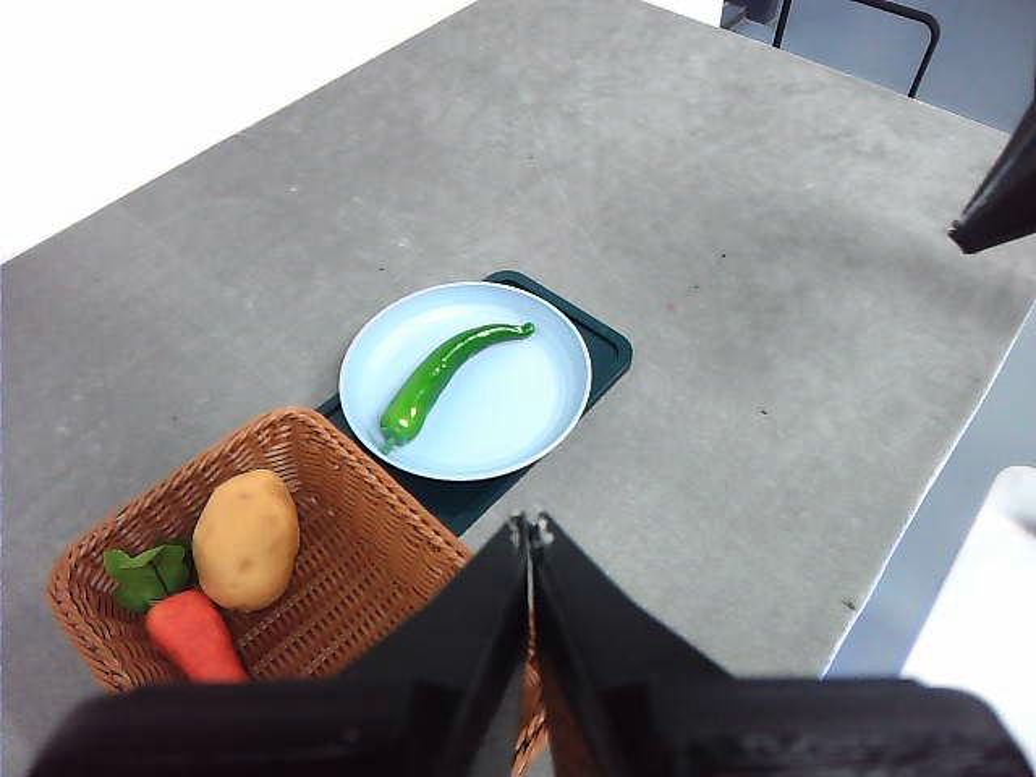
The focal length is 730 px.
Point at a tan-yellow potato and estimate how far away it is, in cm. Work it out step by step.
Position in the image: (246, 533)
Edges: (246, 473), (246, 611)
Apparent span = 611 − 473 = 138 px
Real span ≈ 8.7 cm
Distance from the camera = focal length × real span ÷ apparent span = 730 × 8.7 ÷ 138 = 46.0 cm
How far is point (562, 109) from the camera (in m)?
0.86
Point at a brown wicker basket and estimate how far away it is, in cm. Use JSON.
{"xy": [376, 554], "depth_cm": 50.7}
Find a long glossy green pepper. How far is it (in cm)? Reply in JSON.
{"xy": [405, 416], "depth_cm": 57.2}
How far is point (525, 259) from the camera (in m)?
0.71
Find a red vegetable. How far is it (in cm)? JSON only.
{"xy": [185, 624], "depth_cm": 44.4}
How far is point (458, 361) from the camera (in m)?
0.61
